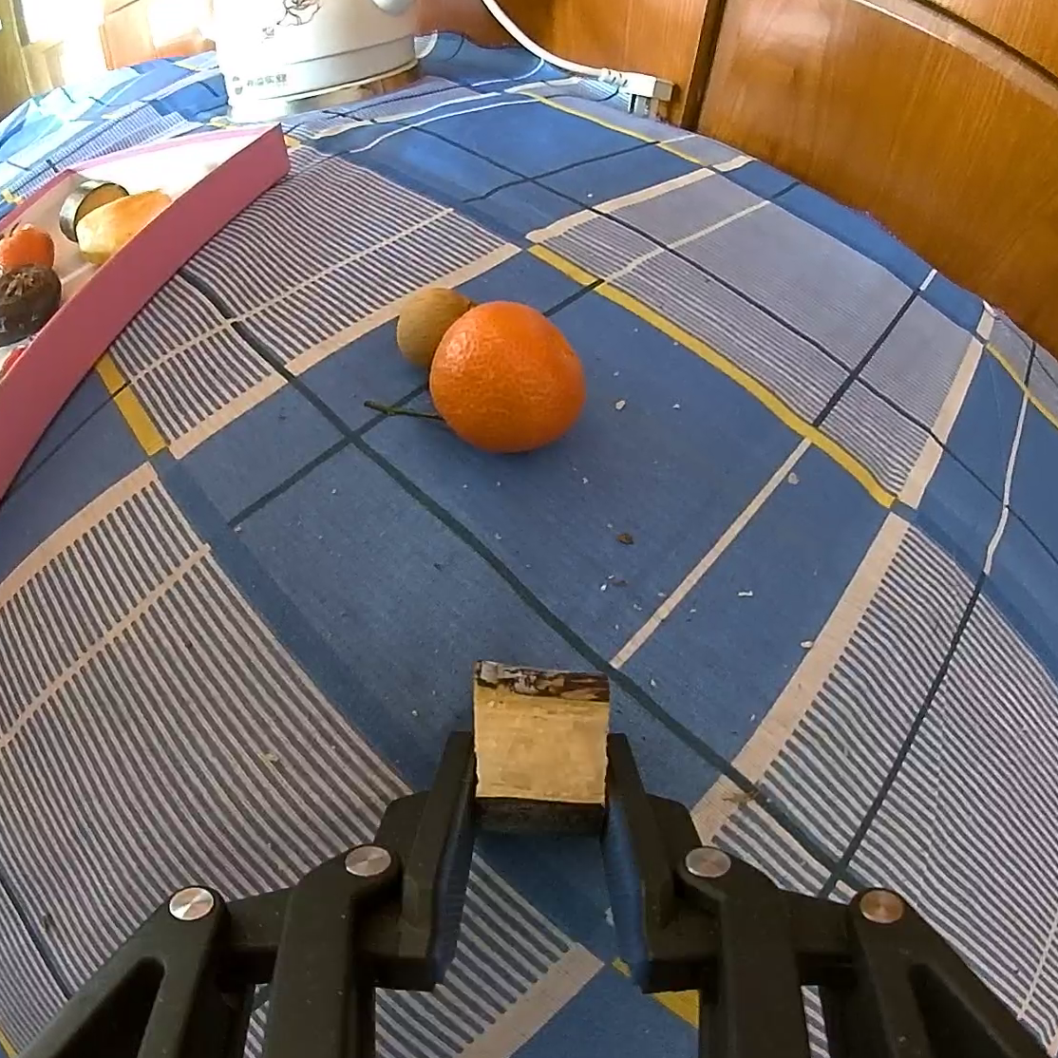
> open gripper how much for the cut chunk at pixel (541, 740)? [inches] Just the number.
1
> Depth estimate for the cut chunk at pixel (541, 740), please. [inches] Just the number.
4
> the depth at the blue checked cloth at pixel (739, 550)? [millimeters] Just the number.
153
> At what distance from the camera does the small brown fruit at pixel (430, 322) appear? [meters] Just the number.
0.15
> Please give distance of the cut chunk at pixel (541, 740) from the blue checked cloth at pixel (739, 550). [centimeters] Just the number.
8
